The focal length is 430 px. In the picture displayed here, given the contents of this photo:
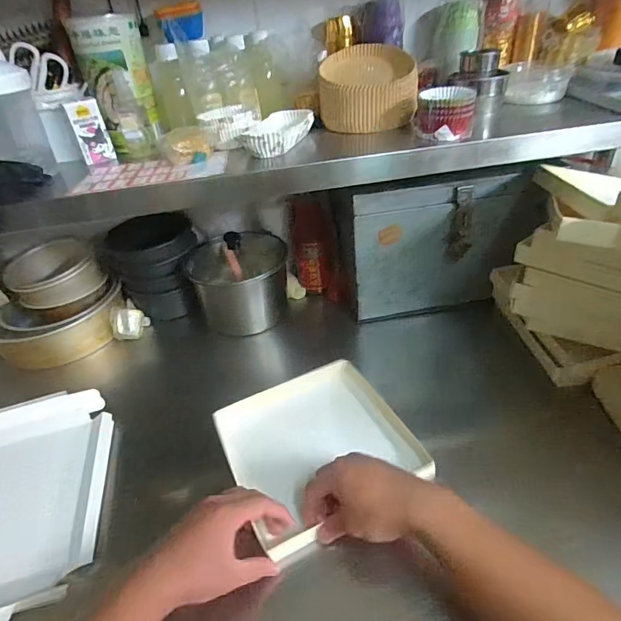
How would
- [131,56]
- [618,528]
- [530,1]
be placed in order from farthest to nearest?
[530,1] > [131,56] > [618,528]

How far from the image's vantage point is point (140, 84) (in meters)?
0.658

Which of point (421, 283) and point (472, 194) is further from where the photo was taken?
point (421, 283)

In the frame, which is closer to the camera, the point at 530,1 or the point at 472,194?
the point at 472,194

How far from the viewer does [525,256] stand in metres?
0.570

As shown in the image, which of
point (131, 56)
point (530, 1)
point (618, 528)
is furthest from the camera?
point (530, 1)

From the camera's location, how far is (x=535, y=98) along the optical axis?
695 millimetres

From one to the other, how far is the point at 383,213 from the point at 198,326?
0.440 metres

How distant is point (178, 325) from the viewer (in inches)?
34.92

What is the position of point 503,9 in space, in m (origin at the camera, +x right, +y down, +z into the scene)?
(0.311, -0.486, 0.688)

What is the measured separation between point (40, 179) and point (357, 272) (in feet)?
1.605

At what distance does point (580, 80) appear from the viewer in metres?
0.673

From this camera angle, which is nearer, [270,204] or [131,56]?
[131,56]

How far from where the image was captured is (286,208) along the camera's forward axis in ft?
2.683

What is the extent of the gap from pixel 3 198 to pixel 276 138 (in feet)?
1.156

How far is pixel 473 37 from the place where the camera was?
709mm

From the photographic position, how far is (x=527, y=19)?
2.323ft

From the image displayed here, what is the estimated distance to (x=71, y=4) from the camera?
0.644 metres

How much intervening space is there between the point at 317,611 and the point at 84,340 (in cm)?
58.2

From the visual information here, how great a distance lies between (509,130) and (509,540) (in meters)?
0.634

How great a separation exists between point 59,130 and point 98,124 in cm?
6.6

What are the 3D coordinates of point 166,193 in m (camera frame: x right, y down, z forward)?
(-0.292, -0.237, 0.864)

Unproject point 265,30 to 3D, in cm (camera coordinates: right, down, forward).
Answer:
(-7.2, -44.9, 68.3)
